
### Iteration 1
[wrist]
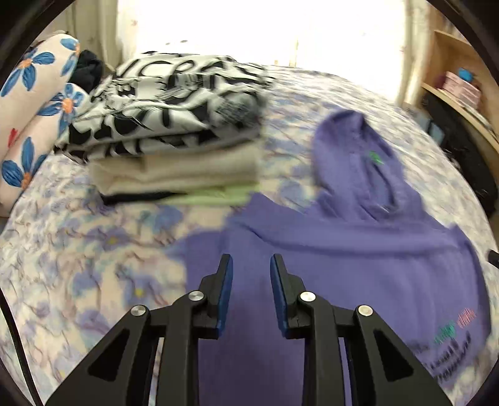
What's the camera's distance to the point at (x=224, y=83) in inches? 8.2
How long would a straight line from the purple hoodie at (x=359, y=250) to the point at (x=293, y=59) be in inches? 46.3
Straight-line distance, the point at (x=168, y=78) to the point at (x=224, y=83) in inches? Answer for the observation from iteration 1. 3.2
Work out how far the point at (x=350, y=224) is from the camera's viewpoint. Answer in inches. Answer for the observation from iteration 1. 8.3

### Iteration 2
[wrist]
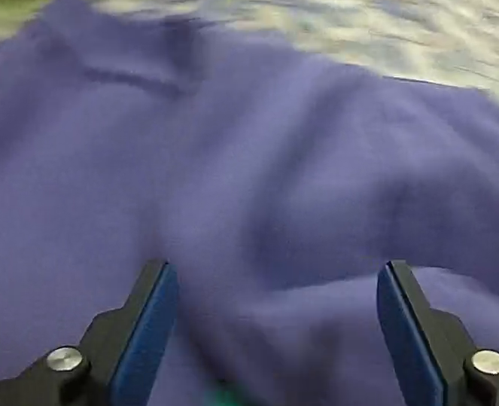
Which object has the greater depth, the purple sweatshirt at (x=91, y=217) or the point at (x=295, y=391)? purple sweatshirt at (x=91, y=217)
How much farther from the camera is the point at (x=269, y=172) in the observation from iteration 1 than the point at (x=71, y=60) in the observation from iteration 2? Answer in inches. 2.5
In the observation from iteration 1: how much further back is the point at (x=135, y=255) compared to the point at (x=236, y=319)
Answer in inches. 2.3
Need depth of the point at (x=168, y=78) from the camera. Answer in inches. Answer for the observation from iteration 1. 8.0
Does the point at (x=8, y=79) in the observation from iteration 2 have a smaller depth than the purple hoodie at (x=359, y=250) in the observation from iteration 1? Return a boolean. False
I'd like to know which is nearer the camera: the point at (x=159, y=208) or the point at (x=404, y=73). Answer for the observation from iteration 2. point at (x=159, y=208)
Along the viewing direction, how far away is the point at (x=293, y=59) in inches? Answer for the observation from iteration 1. 33.8
